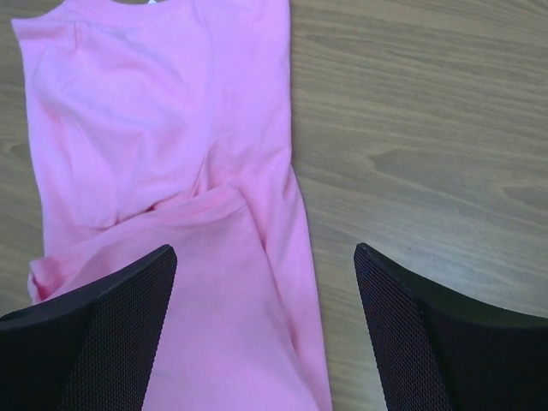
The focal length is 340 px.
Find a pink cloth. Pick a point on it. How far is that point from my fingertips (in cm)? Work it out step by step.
Where the fingertips would meet: pixel (262, 251), depth ≈ 14.9 cm
Pink cloth: pixel (158, 109), depth ≈ 28.8 cm
Ahead = object depth - fingertip depth = 28.8 - 14.9 = 13.9 cm
Right of the fingertips ≈ -9.5 cm
Down from the fingertips ≈ -10.4 cm
Distance = √(ahead² + right² + down²) = √(13.9² + (-9.5)² + (-10.4)²) = 19.8 cm
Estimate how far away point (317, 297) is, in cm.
26.8
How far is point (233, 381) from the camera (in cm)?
26.3
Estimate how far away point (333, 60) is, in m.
0.296
